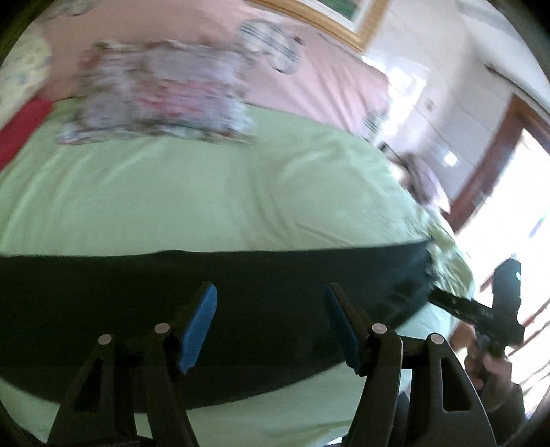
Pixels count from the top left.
The image puts point [320, 141] at a depth of 608 millimetres.
The distance from the camera to point [330, 168] is 517 millimetres.
The estimated depth of point [380, 149] from the camera is 1058 millimetres.
